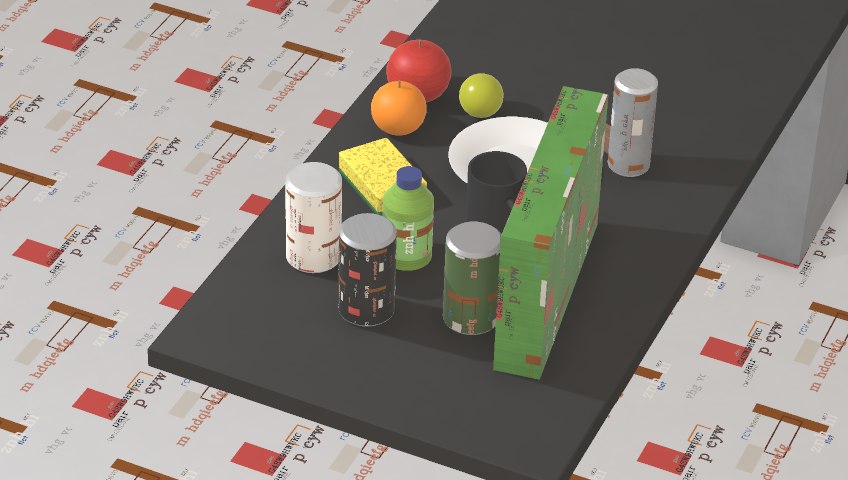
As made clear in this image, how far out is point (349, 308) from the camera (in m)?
3.164

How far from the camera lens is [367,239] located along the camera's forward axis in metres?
3.109

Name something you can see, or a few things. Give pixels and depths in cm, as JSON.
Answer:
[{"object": "ball", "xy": [481, 95], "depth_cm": 346.6}, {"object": "can", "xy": [632, 122], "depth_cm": 335.8}]

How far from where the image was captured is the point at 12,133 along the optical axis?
4.940 meters

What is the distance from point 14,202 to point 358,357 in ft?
5.838

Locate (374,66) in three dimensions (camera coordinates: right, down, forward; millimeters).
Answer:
(-93, -326, 5135)

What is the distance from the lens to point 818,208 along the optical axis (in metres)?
4.719

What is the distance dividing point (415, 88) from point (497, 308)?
0.478m

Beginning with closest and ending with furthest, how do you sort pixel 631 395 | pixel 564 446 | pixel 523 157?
pixel 564 446
pixel 523 157
pixel 631 395

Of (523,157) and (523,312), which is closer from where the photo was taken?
(523,312)

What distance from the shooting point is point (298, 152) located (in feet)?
16.139

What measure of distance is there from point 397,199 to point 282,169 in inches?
66.37

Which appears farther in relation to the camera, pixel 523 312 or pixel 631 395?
pixel 631 395

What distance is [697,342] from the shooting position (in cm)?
454.1

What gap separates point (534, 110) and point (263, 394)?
0.632 metres

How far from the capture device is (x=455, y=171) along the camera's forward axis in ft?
11.094

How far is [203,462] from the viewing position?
4.283 metres

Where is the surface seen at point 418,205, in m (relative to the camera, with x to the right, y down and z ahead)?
(-0.006, -0.040, 3.209)
